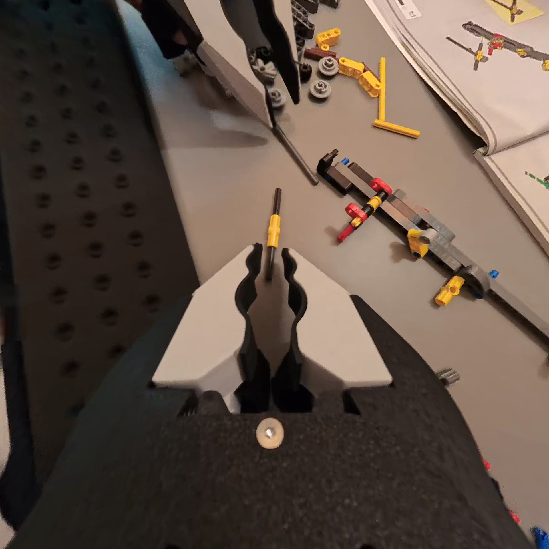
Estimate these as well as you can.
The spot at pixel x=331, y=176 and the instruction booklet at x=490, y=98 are 6 inches apart.
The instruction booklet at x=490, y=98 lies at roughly 8 inches from the camera.
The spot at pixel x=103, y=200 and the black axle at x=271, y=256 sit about 5 inches from each other.
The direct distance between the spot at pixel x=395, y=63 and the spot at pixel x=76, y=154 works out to 11 inches.
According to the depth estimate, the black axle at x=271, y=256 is 6 inches from the camera.
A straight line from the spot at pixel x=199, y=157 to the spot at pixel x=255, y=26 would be 4 inches long.
